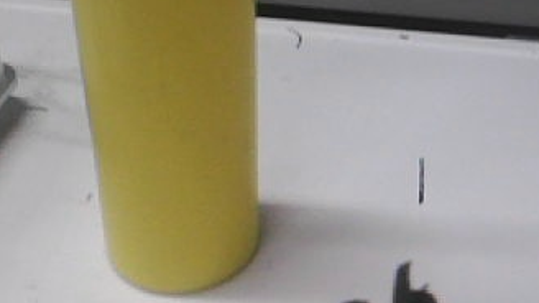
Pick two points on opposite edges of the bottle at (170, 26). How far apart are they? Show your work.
Physical span ≈ 5.8 cm
Edges: (78, 34), (253, 20)
Span in the image = √((253 − 78)² + (34 − 20)²) = 176 px
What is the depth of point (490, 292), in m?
0.340
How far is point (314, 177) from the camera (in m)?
0.398
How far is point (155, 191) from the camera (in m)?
0.296
